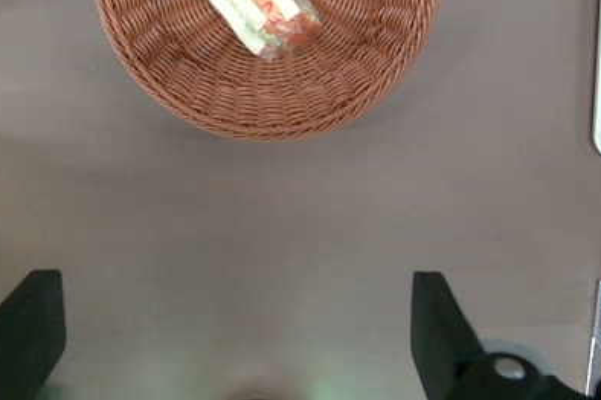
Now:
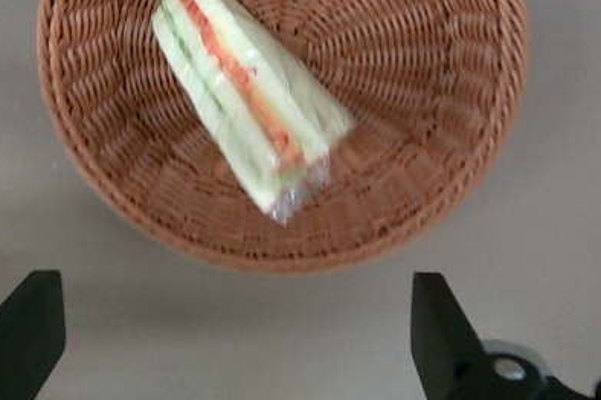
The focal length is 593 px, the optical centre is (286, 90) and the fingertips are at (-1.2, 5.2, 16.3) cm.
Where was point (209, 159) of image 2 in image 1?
[213, 57]
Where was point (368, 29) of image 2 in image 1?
out of view
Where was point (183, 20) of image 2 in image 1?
out of view
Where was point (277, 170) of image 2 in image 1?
[264, 25]
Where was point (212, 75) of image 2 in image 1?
out of view
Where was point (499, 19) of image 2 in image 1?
out of view
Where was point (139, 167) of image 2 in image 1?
[161, 59]
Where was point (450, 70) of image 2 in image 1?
out of view
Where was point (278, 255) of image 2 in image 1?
[264, 125]
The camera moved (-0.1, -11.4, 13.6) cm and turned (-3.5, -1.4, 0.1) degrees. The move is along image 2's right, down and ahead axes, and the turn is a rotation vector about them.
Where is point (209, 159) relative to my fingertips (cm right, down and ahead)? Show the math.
Match in image 1: (213, 57)
Lens distortion: small
Corrected for the turn = (213, 57) rotated by (3.5, 1.4, -0.1) degrees = (227, 21)
Parallax in y = 21 - 159 = -138 px
Pixels from centre = 21 - 90 = -69 px
Depth = (focal length * move down - pixels from centre * move ahead) / parallax = (593 * (-11.4) - (-69) * 13.6) / (-138) = (-6760.2 - (-938.4)) / (-138) = -5821.8 / (-138) = 42.2 cm
Right of the camera = (x - centre x) * depth / focal length = (209 - 286) * 42.2 / 593 = -5.5 cm
Down from the camera = (y - centre y) * depth / focal length = (159 - 90) * 42.2 / 593 = 4.9 cm
From the fingertips = (right, down, depth) - fingertips = (-5.5, 4.9, 42.2) - (-1.2, 5.2, 16.3) = (-4.3, -0.3, 25.9) cm
Would the fingertips close on that exact spot? no
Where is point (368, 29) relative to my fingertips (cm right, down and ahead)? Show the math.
Match in image 1: out of view, so can't triangulate
Estimated depth: about 38.6 cm
Right of the camera = (x - centre x) * depth / focal length = (368 - 286) * 38.6 / 593 = 5.3 cm
Down from the camera = (y - centre y) * depth / focal length = (29 - 90) * 38.6 / 593 = -4.0 cm
From the fingertips = (right, down, depth) - fingertips = (5.3, -4.0, 38.6) - (-1.2, 5.2, 16.3) = (6.5, -9.2, 22.3) cm
Would the fingertips close on that exact spot? no
